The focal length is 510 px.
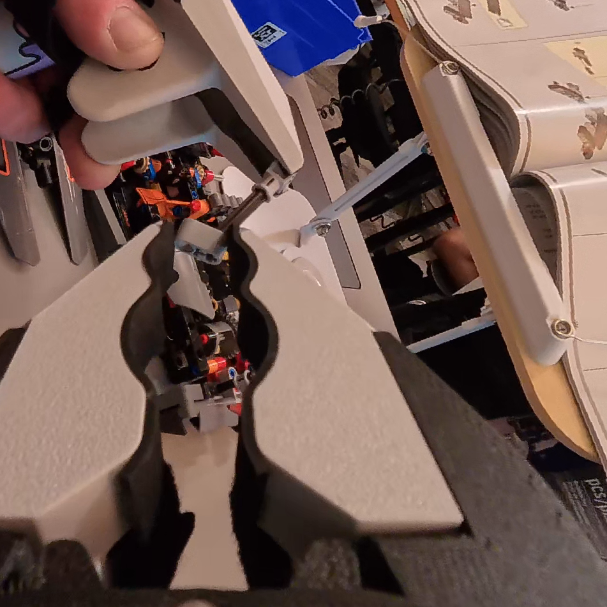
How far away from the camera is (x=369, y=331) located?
99mm

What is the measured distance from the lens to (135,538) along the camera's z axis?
22.9 centimetres

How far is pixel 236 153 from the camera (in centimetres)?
18.8

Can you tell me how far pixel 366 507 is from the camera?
69 millimetres

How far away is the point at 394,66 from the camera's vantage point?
6.257 feet

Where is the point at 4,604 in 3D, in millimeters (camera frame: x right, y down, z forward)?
(-30, 30, 48)

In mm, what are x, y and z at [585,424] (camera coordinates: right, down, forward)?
(148, 65, 326)

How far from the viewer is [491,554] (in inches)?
2.65

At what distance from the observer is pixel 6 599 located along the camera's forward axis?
0.158ft

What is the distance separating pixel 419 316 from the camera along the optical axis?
46.51 inches

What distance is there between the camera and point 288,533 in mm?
78

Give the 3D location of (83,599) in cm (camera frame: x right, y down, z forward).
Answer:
(-2.3, 3.0, 5.0)
